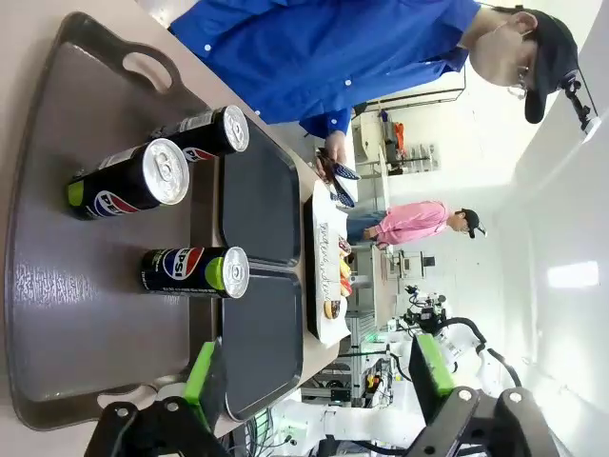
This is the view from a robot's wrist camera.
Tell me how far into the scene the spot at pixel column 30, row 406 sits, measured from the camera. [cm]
19.6 cm.
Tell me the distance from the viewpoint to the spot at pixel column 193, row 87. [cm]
47.8 cm.
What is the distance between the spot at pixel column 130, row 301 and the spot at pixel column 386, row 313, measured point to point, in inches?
101.7 in.
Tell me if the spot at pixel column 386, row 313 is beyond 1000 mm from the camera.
Yes.
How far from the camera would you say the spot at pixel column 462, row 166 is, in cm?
391.3 cm.
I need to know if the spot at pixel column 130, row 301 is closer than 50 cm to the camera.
Yes.
